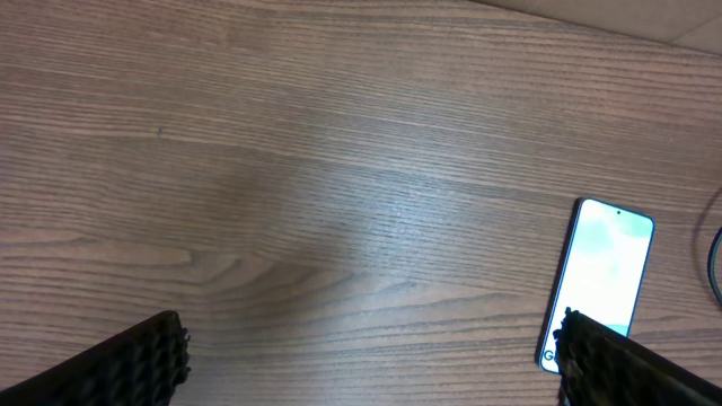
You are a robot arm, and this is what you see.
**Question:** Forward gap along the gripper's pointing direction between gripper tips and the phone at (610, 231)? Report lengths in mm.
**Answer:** 213 millimeters

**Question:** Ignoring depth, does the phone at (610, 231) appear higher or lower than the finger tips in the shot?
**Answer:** Higher

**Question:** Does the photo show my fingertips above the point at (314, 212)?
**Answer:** No

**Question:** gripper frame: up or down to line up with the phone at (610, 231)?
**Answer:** Down

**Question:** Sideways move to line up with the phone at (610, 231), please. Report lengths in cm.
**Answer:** Right 22.4 centimeters

